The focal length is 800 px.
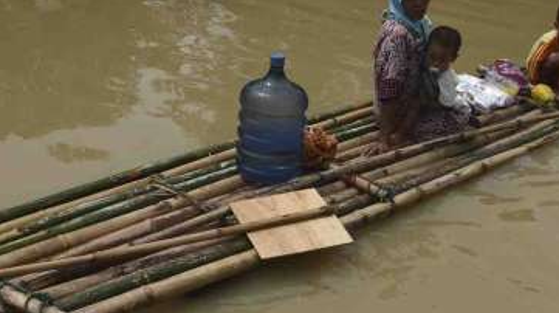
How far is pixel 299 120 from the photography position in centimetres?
412

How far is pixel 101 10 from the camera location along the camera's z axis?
748cm

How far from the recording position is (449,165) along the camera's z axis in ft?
15.0

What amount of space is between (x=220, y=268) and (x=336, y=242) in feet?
1.87

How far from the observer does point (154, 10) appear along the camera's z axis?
761 centimetres

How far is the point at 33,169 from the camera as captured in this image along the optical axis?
4464mm

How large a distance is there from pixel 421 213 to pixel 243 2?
439 centimetres

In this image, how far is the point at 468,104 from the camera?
496cm

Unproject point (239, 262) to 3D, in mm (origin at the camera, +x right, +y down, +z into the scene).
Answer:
(-172, 450, 3415)

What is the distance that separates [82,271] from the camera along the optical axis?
10.6ft

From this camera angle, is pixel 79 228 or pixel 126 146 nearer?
pixel 79 228

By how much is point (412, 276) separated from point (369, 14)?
4.67m

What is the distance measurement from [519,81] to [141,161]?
8.86 feet

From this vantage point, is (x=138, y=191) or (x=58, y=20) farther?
(x=58, y=20)

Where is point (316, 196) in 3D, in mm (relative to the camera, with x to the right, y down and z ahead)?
(175, 188, 3840)

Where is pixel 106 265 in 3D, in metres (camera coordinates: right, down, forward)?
(-0.72, 0.45, 3.29)

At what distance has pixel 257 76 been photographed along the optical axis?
242 inches

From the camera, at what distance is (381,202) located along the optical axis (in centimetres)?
402

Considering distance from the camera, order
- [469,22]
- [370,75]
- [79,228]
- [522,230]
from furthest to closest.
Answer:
[469,22] > [370,75] > [522,230] > [79,228]

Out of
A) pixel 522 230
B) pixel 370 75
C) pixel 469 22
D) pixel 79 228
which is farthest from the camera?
pixel 469 22

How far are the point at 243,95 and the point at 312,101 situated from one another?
1.77 metres

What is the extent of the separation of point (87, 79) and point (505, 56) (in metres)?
3.60

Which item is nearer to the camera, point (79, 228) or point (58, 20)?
point (79, 228)
